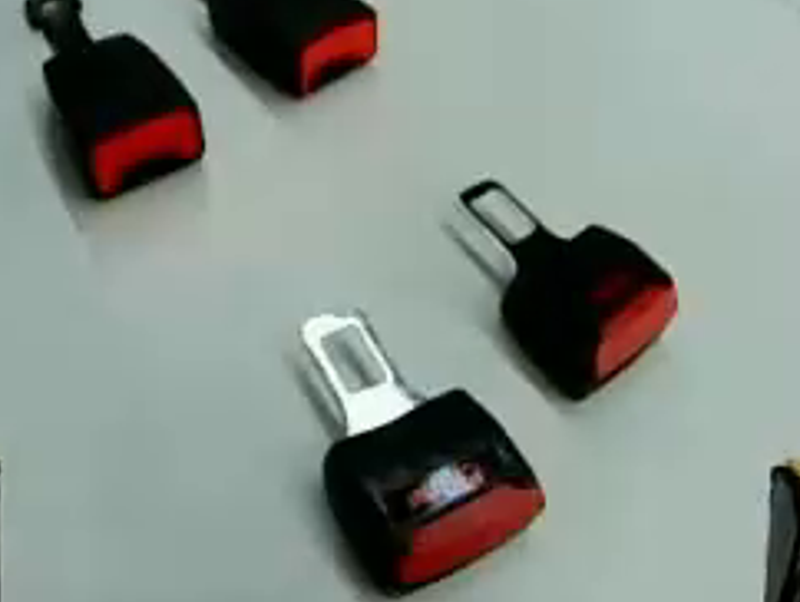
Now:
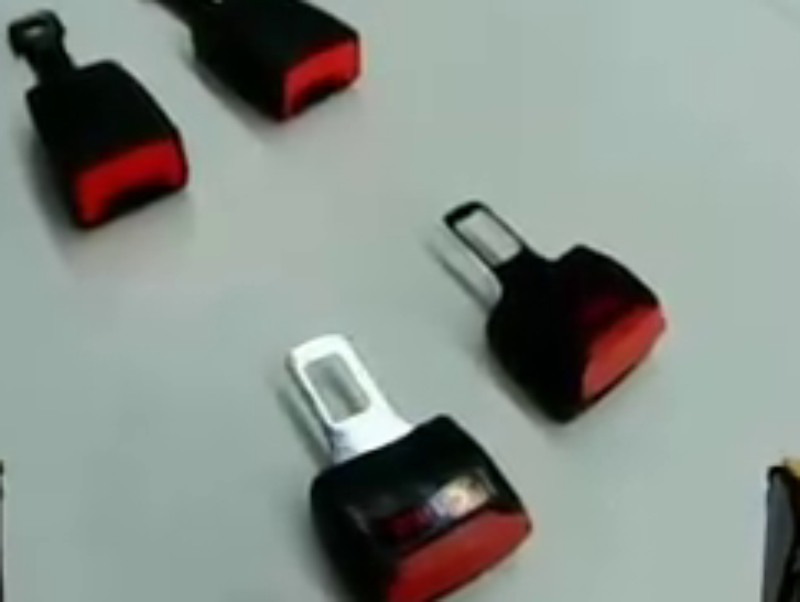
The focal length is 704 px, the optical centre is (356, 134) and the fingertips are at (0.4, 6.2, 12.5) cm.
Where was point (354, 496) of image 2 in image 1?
[368, 469]
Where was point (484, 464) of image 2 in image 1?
[498, 438]
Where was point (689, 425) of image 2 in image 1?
[702, 405]
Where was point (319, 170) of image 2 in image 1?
[334, 145]
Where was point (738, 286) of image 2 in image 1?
[749, 271]
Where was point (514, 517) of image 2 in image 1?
[527, 492]
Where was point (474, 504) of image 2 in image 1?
[487, 478]
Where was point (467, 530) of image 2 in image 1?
[480, 504]
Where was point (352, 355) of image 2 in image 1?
[365, 329]
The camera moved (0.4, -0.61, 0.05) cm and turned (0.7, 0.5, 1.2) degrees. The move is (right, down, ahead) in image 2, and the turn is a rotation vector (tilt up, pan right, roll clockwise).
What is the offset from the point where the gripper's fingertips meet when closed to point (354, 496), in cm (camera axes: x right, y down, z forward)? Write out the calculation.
In image 1: (368, 469)
Lens distortion: too large to triangulate
Estimated depth ≈ 17.4 cm
Right of the camera ≈ 0.0 cm
Down from the camera ≈ 9.9 cm
Offset = (right, down, depth) - fingertips = (0.0, 9.9, 17.4) - (0.4, 6.2, 12.5) = (-0.4, 3.7, 4.9) cm
Between the fingers? no
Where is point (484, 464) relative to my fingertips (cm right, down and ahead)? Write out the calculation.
In image 1: (498, 438)
Lens distortion: too large to triangulate
Estimated depth ≈ 18.2 cm
Right of the camera ≈ 3.6 cm
Down from the camera ≈ 9.4 cm
Offset = (right, down, depth) - fingertips = (3.6, 9.4, 18.2) - (0.4, 6.2, 12.5) = (3.2, 3.2, 5.7) cm
Between the fingers? no
